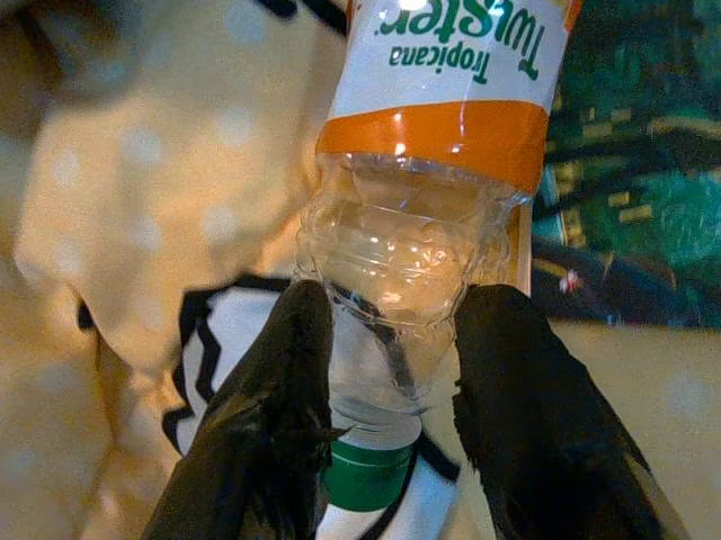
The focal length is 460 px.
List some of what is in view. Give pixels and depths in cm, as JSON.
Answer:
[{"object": "bottle", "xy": [434, 180], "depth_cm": 9.9}]

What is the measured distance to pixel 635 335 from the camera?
113 millimetres

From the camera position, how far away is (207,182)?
0.372 feet

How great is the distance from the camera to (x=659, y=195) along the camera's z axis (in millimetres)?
113

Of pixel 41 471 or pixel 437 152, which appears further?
pixel 41 471

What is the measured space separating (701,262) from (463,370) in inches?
2.72

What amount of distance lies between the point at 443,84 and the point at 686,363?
0.291 ft

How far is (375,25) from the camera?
0.099 meters

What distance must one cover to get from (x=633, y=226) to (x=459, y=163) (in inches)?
2.08

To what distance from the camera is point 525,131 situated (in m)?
0.095

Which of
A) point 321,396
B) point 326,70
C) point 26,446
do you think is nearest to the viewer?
point 321,396

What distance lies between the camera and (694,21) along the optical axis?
0.118m

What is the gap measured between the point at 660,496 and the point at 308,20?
4.29 inches

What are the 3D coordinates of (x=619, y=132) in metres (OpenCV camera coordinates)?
(0.067, -0.035, 0.118)

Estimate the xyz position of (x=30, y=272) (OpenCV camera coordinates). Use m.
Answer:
(-0.093, 0.002, 0.129)

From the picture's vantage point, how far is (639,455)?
0.063 metres

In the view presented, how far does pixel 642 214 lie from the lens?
0.373 feet
